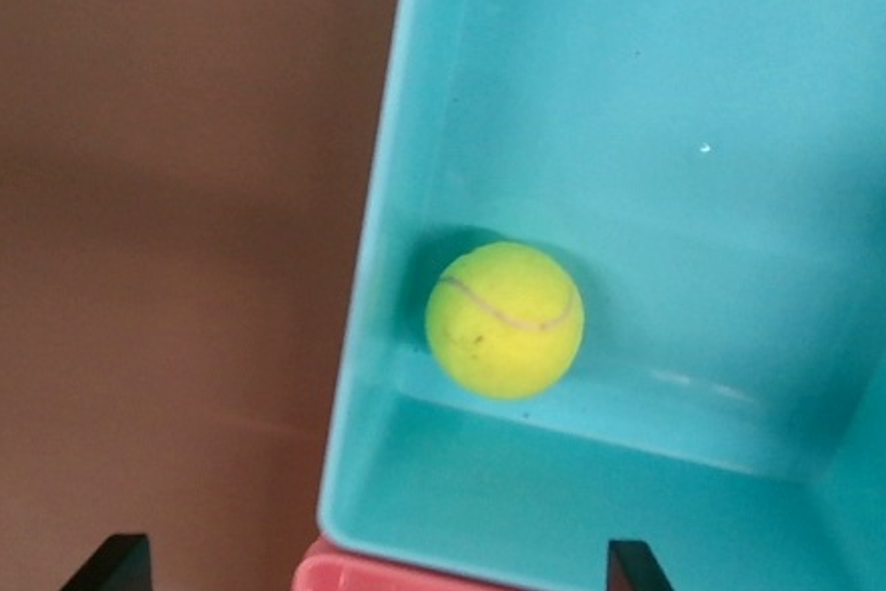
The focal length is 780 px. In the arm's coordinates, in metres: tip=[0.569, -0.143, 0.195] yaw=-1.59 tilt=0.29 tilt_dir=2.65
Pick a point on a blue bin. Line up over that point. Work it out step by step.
Blue bin: pixel (388, 191)
Going straight down, the gripper lands at: (458, 279)
Error right in the image ≈ -0.019 m
Error up in the image ≈ 0.048 m
Image right, in the arm's axes = (cos(yaw), sin(yaw)) = (cos(-1.59), sin(-1.59)) = (-0.019, -1.000)
Image up, in the arm's axes = (-sin(yaw), cos(yaw)) = (1.000, -0.019)
Move = error right * image right + error up * image up = -0.019 * (-0.019, -1.000) + 0.048 * (1.000, -0.019) = (0.048, 0.018) m
Target = tip + move = (0.569, -0.143) + (0.048, 0.018) = (0.617, -0.125) m
Length of the move = sqrt(0.048^2 + 0.018^2) = 0.051 m
Lined up to begin with (within 0.02 m)? 0.051 >= 0.02, so no
